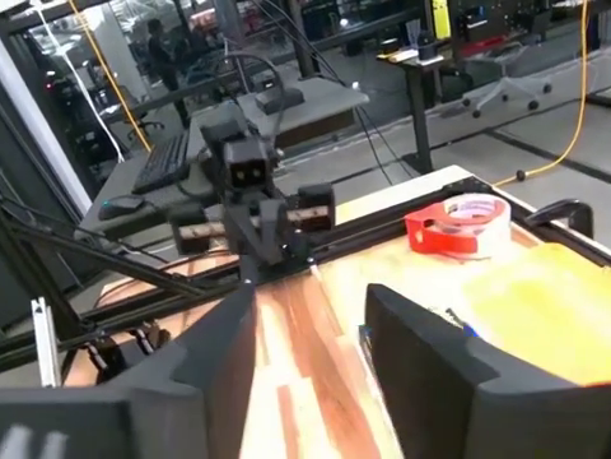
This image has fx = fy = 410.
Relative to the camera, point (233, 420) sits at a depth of 0.07 metres.
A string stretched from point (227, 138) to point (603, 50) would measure 4.42 metres.
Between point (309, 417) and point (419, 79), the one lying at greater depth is point (419, 79).
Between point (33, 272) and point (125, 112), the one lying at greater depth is point (125, 112).
